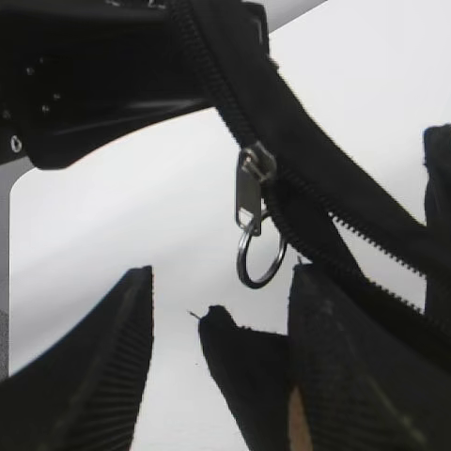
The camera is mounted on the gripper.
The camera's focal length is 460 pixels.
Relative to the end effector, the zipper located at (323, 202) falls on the right.
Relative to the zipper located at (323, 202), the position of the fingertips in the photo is lower.
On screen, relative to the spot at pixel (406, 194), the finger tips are lower.
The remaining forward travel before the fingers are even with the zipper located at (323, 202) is 0.005 m.
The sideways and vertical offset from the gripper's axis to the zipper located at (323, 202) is 0.026 m to the right and 0.027 m up.
